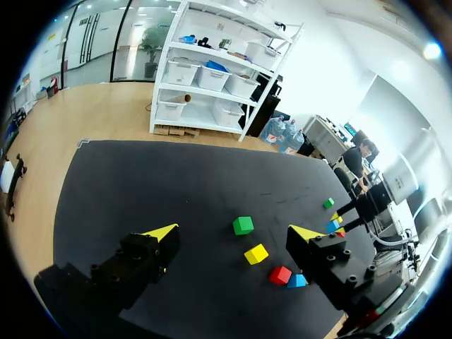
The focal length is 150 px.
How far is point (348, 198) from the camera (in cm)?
65.6
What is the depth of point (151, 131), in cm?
137.6
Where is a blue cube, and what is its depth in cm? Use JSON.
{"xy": [297, 280], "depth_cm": 23.1}
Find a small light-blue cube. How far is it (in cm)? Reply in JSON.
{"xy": [333, 225], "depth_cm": 33.2}
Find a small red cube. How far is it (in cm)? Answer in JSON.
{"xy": [280, 277], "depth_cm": 22.9}
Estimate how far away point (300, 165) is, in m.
0.618
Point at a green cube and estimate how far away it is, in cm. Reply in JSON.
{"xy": [242, 224], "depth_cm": 28.6}
